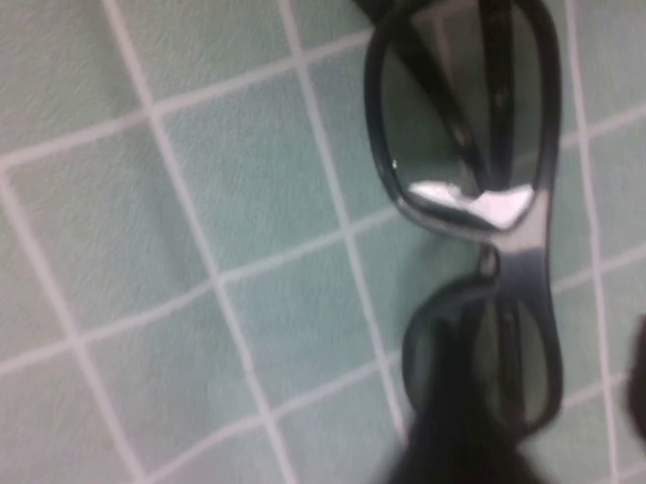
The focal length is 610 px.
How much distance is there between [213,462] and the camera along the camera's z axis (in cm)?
19.2

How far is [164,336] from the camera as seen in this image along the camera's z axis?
0.572ft

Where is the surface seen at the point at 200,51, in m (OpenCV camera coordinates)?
(-0.030, -0.051, 0.155)

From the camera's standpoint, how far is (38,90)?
147 millimetres

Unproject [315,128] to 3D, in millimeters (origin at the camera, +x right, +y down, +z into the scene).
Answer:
(-2, -35, 169)

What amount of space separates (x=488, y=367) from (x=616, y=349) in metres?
0.063

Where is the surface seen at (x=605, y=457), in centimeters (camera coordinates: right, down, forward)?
(11.3, 8.1, 24.7)

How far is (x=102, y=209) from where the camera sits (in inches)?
6.26

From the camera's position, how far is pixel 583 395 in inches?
9.13

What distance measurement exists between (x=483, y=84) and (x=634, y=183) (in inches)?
2.74

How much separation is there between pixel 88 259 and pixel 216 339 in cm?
4.2

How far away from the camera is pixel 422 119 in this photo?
0.177m

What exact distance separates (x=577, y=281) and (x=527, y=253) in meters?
0.033

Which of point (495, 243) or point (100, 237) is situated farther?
point (495, 243)

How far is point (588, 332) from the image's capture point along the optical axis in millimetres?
223

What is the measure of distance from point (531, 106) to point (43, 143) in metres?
0.135

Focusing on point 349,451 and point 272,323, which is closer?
point 349,451

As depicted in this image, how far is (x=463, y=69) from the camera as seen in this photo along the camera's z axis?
176 mm

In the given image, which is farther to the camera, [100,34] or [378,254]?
[378,254]

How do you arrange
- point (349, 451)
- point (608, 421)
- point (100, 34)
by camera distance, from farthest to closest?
point (608, 421) → point (100, 34) → point (349, 451)

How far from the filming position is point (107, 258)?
0.163 m

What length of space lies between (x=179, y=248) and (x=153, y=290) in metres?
0.014

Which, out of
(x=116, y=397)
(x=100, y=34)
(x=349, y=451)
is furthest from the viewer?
(x=116, y=397)
